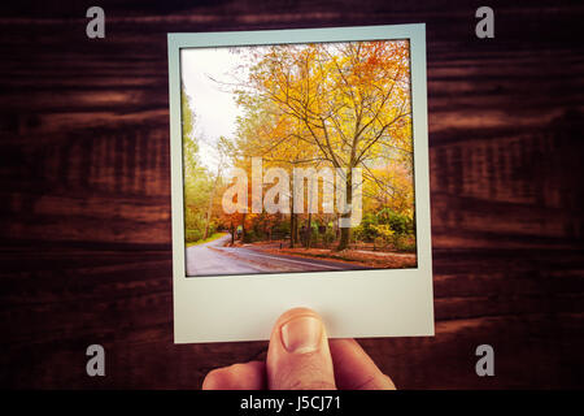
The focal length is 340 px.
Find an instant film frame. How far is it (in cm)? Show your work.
Position in the image: (304, 289)
Endpoints: (267, 338), (317, 29)
Apparent size = √((317 − 267)² + (338 − 29)²) = 313 px
True size ≈ 10.8 cm
Distance = focal length × true size / apparent size = 340 × 10.8 / 313 = 11.7 cm
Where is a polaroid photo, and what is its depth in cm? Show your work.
Position in the image: (299, 181)
Endpoints: (299, 30), (332, 337)
Apparent size = √((332 − 299)² + (337 − 30)²) = 309 px
True size ≈ 10.6 cm
Distance = focal length × true size / apparent size = 340 × 10.6 / 309 = 11.7 cm
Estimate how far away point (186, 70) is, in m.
0.120
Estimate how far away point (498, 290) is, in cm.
12.0
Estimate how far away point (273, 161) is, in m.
0.117
